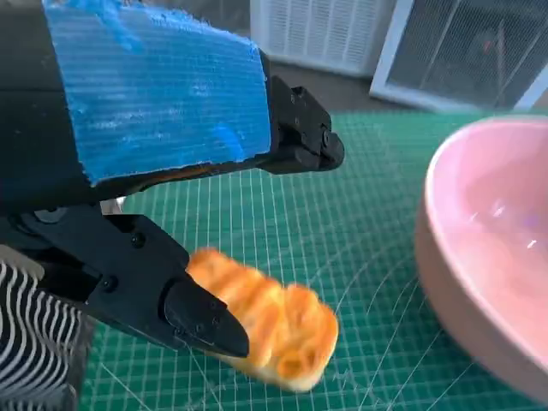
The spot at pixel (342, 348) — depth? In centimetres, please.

It's 23.3 centimetres away.

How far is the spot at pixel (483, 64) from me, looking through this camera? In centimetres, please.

It's 115.4 centimetres away.

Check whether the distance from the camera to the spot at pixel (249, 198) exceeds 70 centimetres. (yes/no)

no

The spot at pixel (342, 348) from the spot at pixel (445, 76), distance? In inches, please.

51.5 inches or so.

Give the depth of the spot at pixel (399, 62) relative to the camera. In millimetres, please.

It's about 1275 millimetres away.

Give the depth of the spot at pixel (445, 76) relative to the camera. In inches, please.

Depth: 48.8 inches.

